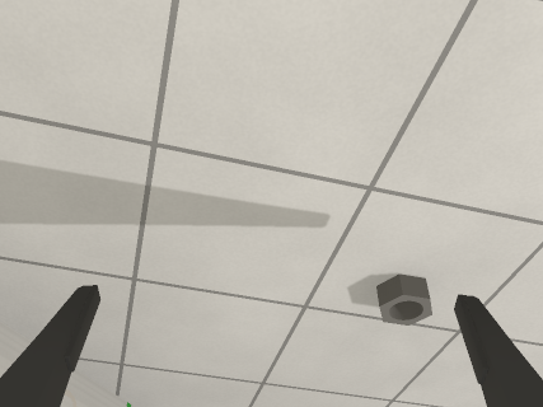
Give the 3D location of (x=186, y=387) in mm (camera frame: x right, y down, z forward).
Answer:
(-29, 63, 194)

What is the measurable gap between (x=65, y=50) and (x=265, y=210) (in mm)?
54

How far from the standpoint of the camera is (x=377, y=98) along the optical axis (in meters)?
0.110

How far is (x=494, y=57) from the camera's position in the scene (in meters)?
0.104

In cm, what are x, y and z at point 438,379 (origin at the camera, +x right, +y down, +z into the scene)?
(5.5, 5.8, 18.8)

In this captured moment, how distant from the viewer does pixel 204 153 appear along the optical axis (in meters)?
0.119

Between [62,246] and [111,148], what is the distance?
3.6 cm

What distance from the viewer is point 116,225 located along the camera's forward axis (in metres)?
0.135

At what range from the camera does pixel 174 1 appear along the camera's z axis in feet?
0.316

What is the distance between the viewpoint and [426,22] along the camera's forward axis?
99 mm

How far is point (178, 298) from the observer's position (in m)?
0.156

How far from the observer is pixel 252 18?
3.88 inches
